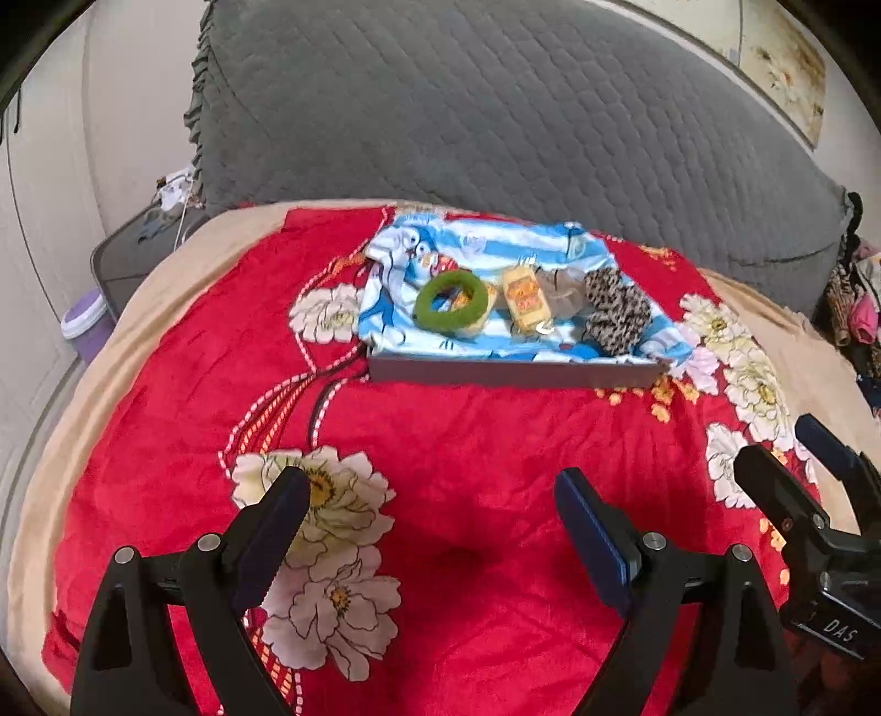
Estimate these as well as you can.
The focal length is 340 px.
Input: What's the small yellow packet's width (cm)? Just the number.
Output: 4.1
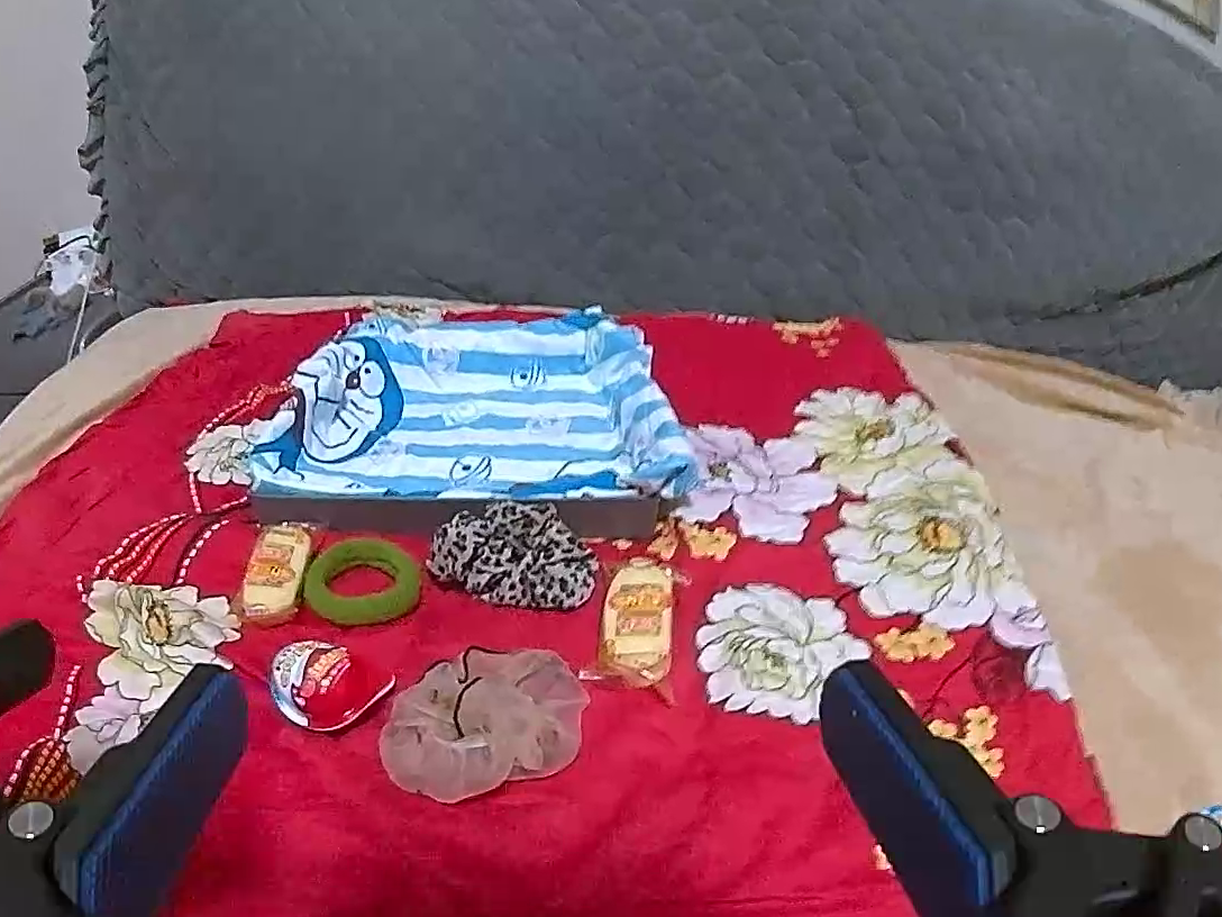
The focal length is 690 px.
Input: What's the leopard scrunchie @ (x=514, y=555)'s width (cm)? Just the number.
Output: 6.6
